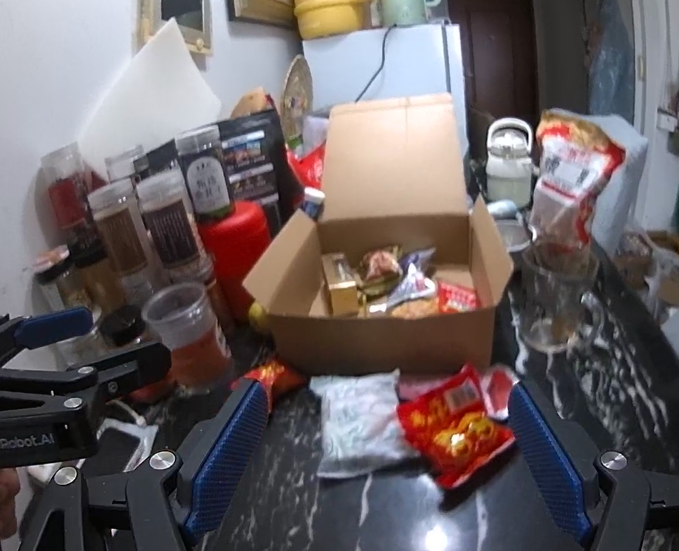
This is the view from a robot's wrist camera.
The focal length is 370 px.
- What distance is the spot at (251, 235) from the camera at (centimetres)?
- About 47.7 cm.
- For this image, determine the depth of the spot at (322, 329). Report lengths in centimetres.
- About 37.4 cm.
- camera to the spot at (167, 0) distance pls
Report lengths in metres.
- About 0.513 m.
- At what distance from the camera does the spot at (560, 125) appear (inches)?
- About 17.8 in.
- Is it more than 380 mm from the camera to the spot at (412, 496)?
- Nope.
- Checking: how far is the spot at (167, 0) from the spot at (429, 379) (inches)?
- About 30.4 in.
